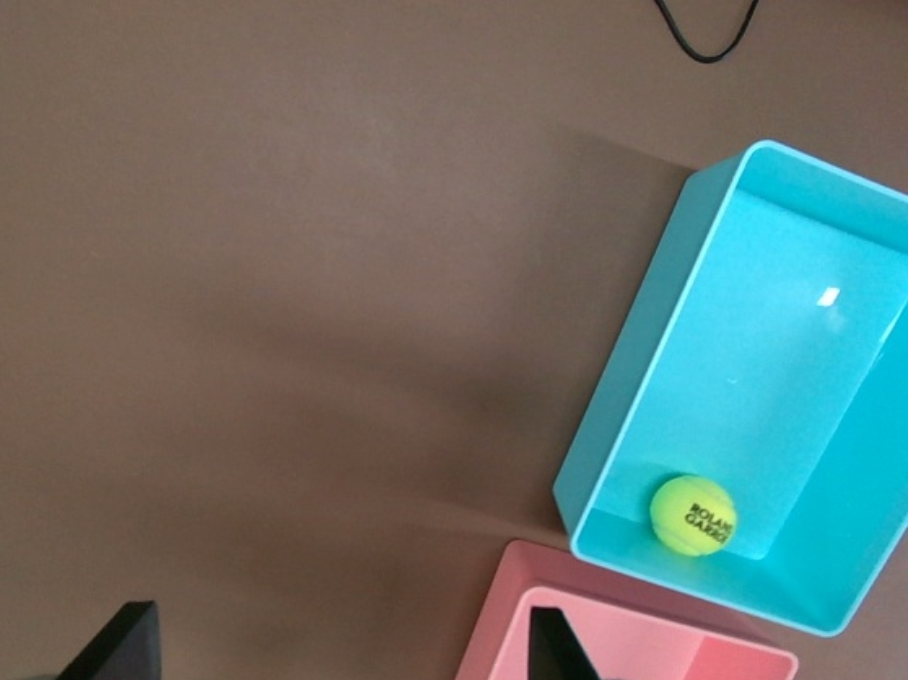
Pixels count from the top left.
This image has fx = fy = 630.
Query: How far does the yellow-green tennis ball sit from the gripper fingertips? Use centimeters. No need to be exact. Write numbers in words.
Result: Forty-five centimetres
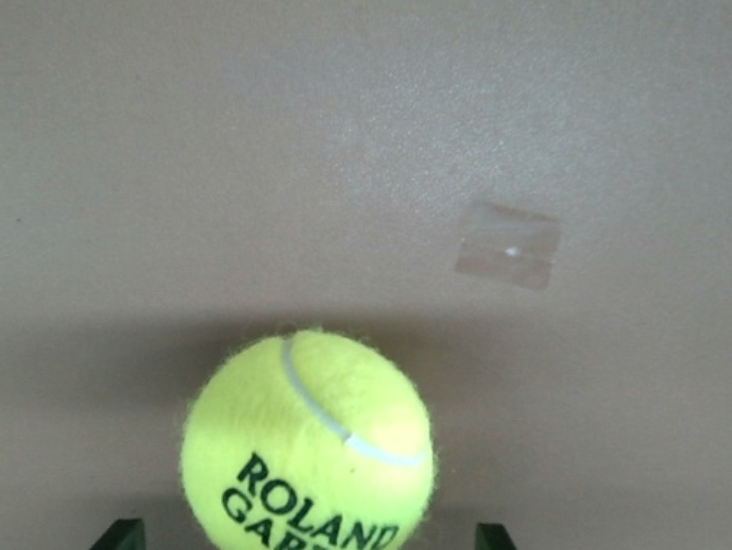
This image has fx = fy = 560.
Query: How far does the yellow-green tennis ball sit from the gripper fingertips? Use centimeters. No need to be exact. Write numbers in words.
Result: Five centimetres
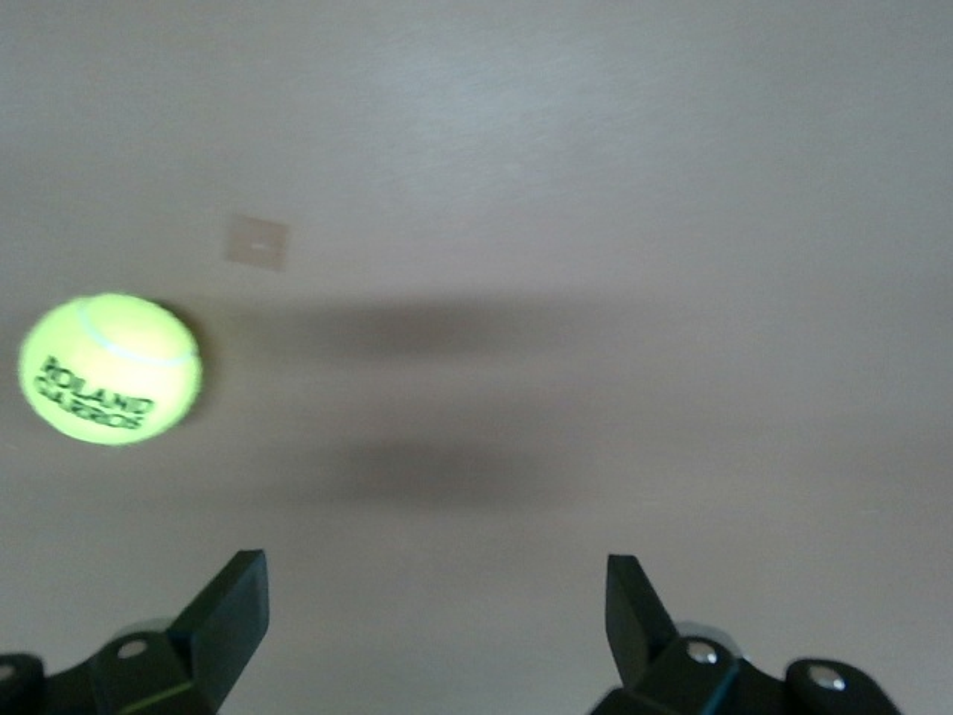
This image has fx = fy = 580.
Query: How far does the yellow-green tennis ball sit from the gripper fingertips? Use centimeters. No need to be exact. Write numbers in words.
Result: Seventeen centimetres
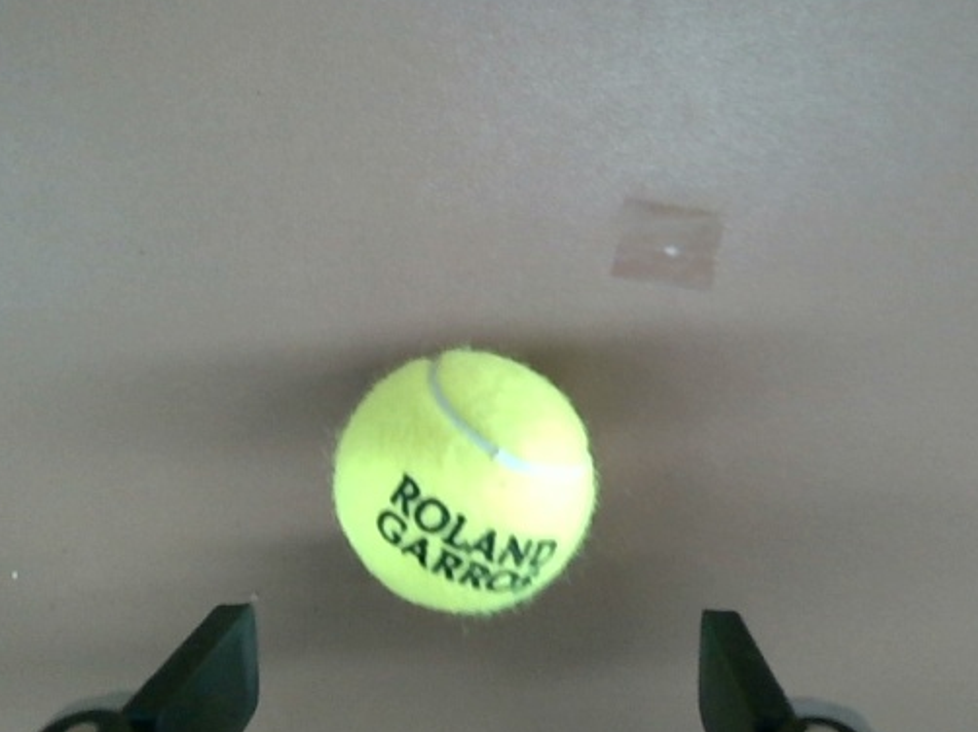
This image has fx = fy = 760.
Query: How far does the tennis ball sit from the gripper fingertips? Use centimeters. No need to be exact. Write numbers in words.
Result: Four centimetres
